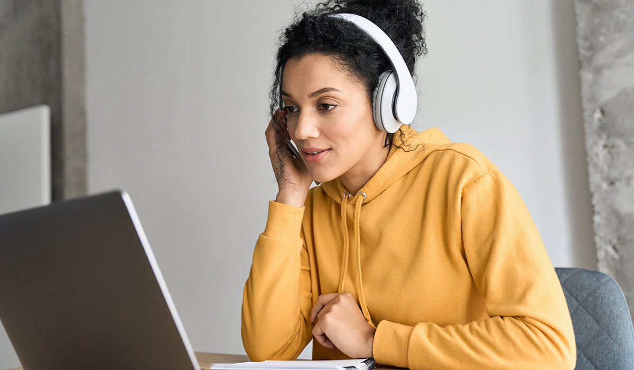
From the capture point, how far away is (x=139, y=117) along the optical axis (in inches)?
111

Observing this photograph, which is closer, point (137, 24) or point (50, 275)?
point (50, 275)

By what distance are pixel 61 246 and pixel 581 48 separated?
5.41ft

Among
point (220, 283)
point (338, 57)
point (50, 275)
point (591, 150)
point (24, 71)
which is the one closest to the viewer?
point (50, 275)

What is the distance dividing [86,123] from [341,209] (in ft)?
7.33

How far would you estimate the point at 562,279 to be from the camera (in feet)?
3.93

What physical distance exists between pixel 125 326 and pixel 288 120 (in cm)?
64

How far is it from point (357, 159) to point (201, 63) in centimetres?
168

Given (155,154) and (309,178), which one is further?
(155,154)

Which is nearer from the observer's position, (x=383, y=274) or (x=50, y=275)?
(x=50, y=275)

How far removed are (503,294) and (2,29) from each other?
3303mm

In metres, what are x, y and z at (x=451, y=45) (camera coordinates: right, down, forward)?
(0.50, -0.52, 2.01)

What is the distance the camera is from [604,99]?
1684mm

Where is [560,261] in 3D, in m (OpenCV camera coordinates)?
(0.81, 0.25, 1.79)

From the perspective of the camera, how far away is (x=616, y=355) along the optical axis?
3.58ft

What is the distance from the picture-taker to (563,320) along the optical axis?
91 cm

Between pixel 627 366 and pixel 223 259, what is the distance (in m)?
1.76

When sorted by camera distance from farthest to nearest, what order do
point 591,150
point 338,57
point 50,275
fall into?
point 591,150, point 338,57, point 50,275

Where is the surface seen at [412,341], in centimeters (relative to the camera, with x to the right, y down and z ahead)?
(17, 27, 94)

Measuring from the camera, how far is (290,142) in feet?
4.33

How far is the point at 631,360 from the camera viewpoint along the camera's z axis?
3.53 ft

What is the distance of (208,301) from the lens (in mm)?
2533

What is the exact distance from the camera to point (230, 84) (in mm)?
2518
